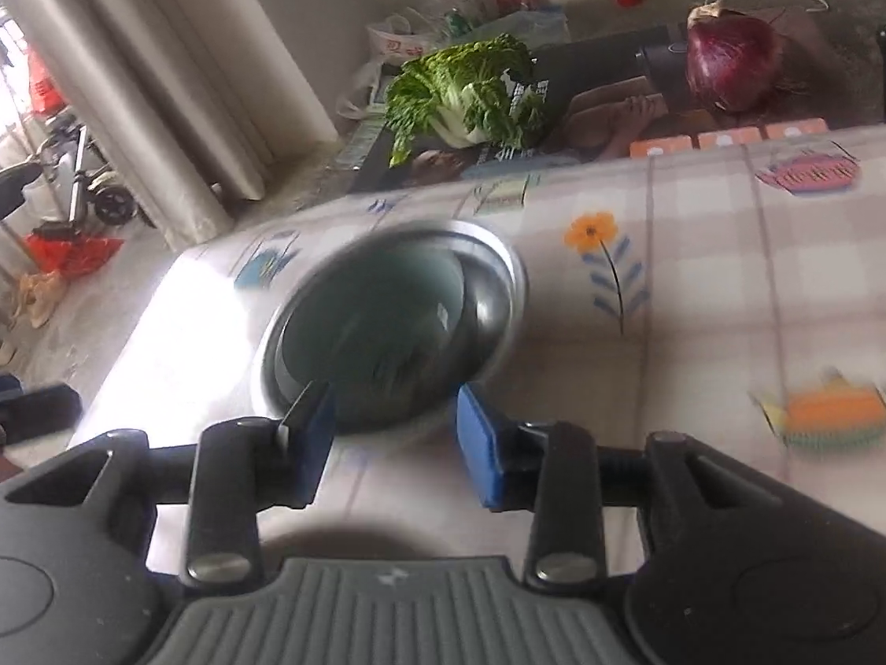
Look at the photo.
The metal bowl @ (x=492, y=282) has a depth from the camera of 12 inches.
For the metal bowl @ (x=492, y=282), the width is 6 inches.
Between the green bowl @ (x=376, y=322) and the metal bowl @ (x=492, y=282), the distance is 3 inches.
